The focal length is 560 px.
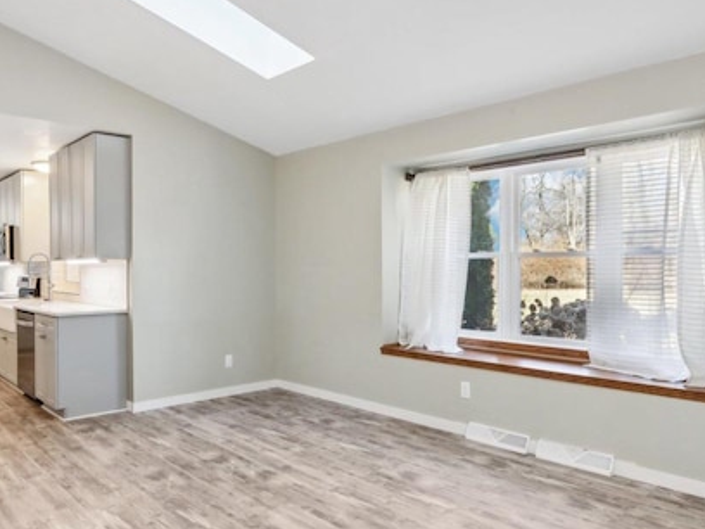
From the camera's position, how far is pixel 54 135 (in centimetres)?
463

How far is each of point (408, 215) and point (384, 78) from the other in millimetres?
1315

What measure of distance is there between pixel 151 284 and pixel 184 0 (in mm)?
2376

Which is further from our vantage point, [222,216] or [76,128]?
[222,216]

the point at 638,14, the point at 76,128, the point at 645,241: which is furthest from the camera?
the point at 76,128

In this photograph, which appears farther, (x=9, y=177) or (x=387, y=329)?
(x=9, y=177)

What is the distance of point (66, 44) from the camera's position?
4.02 m

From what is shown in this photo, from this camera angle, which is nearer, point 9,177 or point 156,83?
point 156,83

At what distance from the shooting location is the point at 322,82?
13.3 ft

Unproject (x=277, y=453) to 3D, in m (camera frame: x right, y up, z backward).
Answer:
(-0.51, -1.25, -3.76)

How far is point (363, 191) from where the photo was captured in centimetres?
490

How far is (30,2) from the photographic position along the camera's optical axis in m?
3.53

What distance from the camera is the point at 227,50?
3901 mm

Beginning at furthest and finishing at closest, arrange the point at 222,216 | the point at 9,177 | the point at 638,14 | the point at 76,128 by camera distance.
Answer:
the point at 9,177 > the point at 222,216 > the point at 76,128 > the point at 638,14

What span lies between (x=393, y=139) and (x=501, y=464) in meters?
2.55

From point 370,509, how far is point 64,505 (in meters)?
1.60

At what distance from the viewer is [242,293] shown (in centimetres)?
550

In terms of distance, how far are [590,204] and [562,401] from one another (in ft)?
4.23

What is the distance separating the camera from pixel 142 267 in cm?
476

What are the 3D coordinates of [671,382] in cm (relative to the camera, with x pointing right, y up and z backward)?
(181, -67, -344)

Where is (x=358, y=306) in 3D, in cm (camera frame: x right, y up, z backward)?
(4, -36, -497)

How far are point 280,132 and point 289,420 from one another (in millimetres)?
2536

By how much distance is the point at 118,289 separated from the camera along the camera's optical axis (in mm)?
5047
